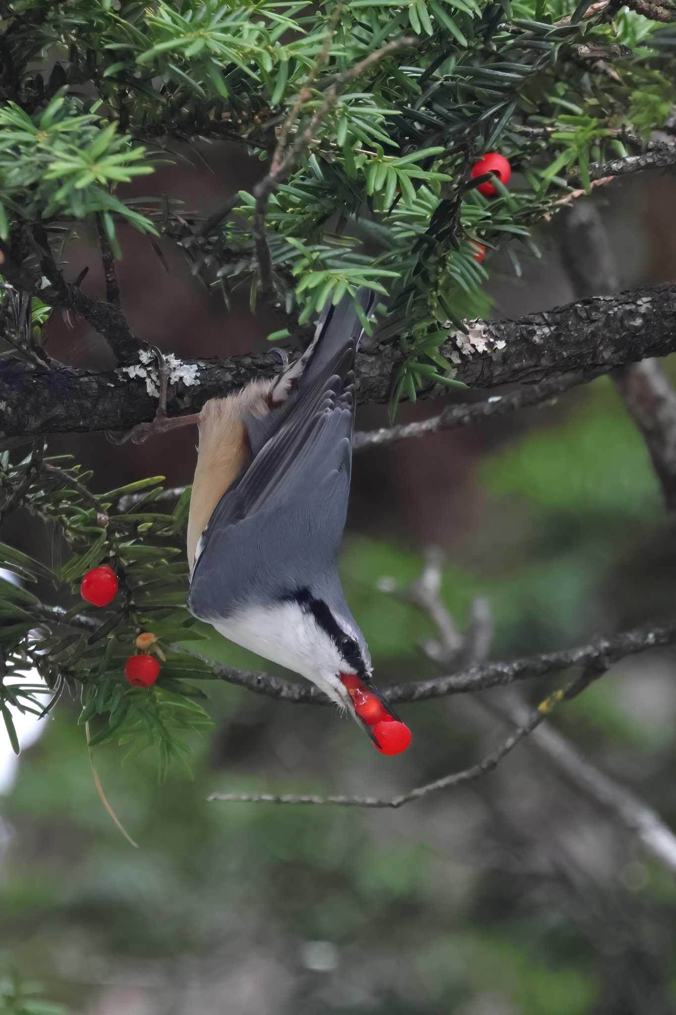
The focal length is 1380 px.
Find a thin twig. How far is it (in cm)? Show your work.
Location: (439, 783)
Opposite edges: (208, 798), (585, 682)
Span in the image = sqrt((585 - 208)**2 + (798 - 682)**2) = 394 px
Actual span ~ 10.5 cm
Depth = focal length * actual span / span in the image = 1380 * 10.5 / 394 = 36.8 cm
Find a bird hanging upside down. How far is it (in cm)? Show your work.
Location: (289, 522)
Opposite edges: (330, 307), (382, 749)
Span in the image = sqrt((382 - 330)**2 + (749 - 307)**2) = 445 px
Actual span ~ 12.3 cm
Depth = focal length * actual span / span in the image = 1380 * 12.3 / 445 = 38.1 cm
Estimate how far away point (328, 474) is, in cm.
38.0
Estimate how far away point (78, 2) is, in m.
0.278
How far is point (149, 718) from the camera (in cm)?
32.9
